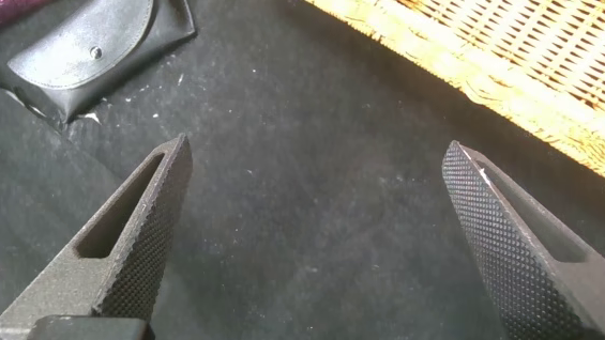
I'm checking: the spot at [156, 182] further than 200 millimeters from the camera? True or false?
false
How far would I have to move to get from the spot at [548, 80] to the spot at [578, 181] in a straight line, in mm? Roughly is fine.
Best guess: 71 millimeters.
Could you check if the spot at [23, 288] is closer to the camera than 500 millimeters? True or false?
true
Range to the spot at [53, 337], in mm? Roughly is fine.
Depth: 60 millimeters.
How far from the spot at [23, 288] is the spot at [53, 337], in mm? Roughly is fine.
About 388 millimeters, straight-line.
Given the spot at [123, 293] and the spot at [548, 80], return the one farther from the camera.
The spot at [548, 80], I'd say.
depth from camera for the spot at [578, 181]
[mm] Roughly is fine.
237 millimeters or so.
